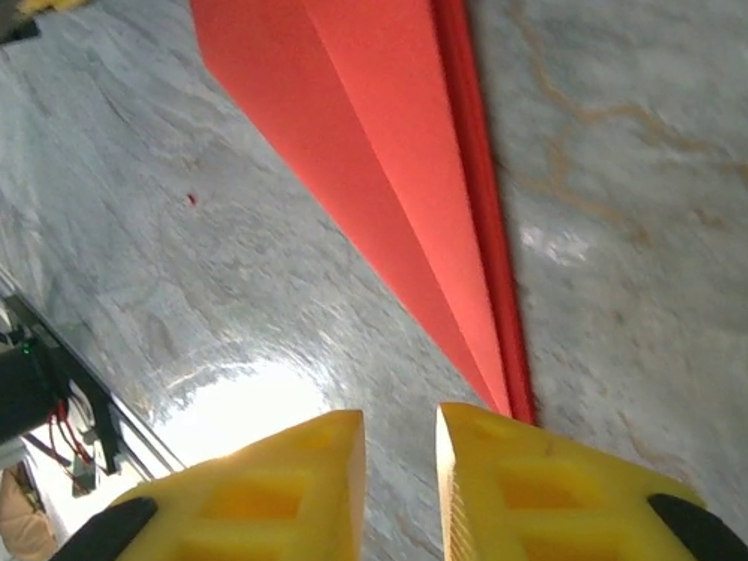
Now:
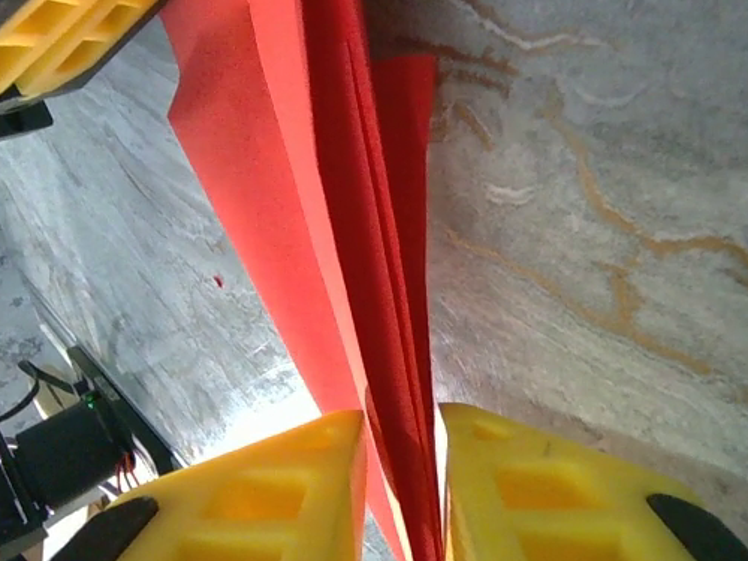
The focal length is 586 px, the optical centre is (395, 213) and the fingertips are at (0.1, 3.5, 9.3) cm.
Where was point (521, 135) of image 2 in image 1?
[487, 31]
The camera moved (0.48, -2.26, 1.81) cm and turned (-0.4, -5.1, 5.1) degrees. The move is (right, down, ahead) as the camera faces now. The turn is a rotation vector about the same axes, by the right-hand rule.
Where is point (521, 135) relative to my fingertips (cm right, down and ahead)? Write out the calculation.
In image 1: (487, 31)
Lens distortion: small
With the camera's turn undone = (487, 31) rotated by (0.4, 5.1, -5.1) degrees = (524, 13)
Shift in y = 13 - 135 = -122 px
Pixels from centre = 13 - 213 = -200 px
Depth = (focal length * move down - pixels from centre * move ahead) / shift = (586 * (-2.26) - (-200) * 1.81) / (-122) = (-1324.36 - (-362)) / (-122) = -962.36 / (-122) = 7.9 cm
Right of the camera = (x - centre x) * depth / focal length = (521 - 395) * 7.9 / 586 = 1.7 cm
Down from the camera = (y - centre y) * depth / focal length = (135 - 213) * 7.9 / 586 = -1.1 cm
Offset = (right, down, depth) - fingertips = (1.7, -1.1, 7.9) - (0.1, 3.5, 9.3) = (1.6, -4.6, -1.4) cm
Between the fingers? no
